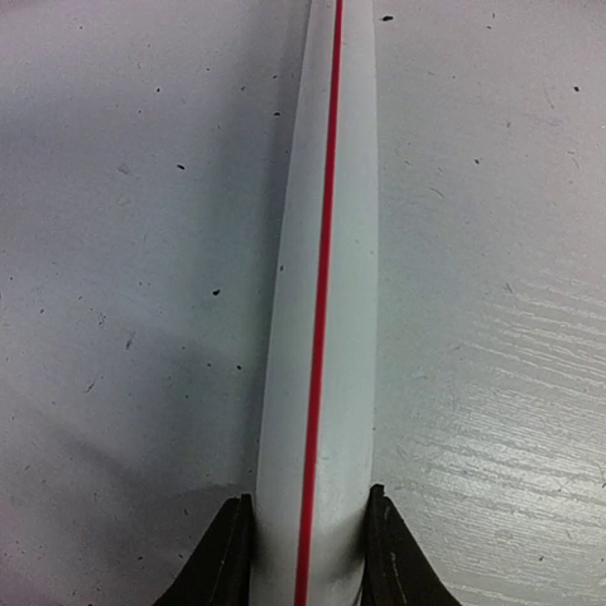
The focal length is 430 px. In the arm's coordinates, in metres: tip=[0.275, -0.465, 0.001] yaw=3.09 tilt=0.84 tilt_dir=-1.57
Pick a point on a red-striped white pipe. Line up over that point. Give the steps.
Red-striped white pipe: at (313, 480)
Where the gripper would land: (311, 512)
Offset right in the picture ~ 0.002 m
Offset up in the picture ~ 0.008 m
Picture right, in the arm's axes = (cos(yaw), sin(yaw)) = (cos(3.09), sin(3.09)) = (-0.999, 0.052)
Picture up, in the arm's axes = (-sin(yaw), cos(yaw)) = (-0.052, -0.999)
Move = offset right * picture right + offset up * picture up = 0.002 * (-0.999, 0.052) + 0.008 * (-0.052, -0.999) = (-0.002, -0.008) m
Target = tip + move = (0.275, -0.465) + (-0.002, -0.008) = (0.273, -0.473) m
Length of the move = sqrt((-0.002)**2 + (-0.008)**2) = 0.008 m
Already lined up (within 0.02 m)? 0.008 < 0.02, so yes
